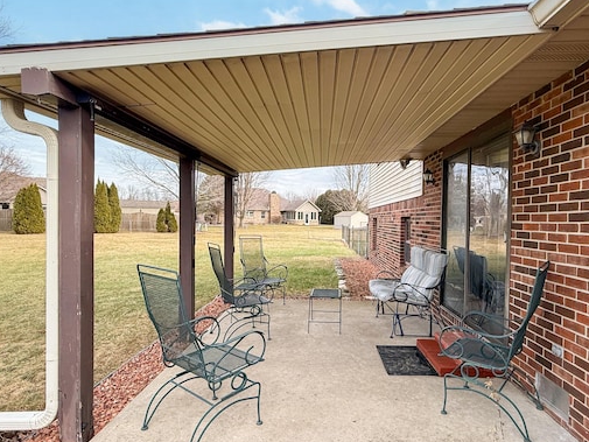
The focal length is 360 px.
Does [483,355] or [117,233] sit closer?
[483,355]

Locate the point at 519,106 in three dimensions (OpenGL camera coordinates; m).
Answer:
(1.98, 1.00, -3.04)

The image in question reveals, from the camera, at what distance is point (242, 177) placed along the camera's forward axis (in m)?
25.0

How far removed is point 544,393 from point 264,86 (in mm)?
3085

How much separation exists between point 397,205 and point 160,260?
29.3 ft

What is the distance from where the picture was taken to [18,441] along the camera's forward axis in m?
2.55

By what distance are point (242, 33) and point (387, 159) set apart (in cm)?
433

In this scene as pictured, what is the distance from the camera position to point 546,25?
178 centimetres

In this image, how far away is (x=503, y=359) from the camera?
7.85 ft

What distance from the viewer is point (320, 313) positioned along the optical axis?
540 cm

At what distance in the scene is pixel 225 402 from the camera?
2807mm

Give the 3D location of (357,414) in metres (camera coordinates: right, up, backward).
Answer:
(0.46, -1.39, -2.51)

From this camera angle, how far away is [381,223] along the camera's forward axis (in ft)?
34.1

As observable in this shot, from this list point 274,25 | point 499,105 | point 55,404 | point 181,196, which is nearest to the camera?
point 274,25

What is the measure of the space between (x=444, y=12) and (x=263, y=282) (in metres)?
4.20

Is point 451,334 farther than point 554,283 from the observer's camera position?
Yes

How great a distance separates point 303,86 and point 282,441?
2.42 metres

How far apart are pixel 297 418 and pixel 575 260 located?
220 centimetres

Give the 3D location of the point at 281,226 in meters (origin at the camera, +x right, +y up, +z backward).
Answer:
(-1.27, -0.67, -39.14)

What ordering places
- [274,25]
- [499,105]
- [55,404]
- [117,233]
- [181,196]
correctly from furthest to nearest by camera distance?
1. [117,233]
2. [181,196]
3. [499,105]
4. [55,404]
5. [274,25]

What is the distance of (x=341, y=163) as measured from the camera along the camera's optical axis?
6323mm

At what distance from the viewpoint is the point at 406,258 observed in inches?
302

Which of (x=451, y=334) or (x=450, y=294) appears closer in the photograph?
(x=451, y=334)
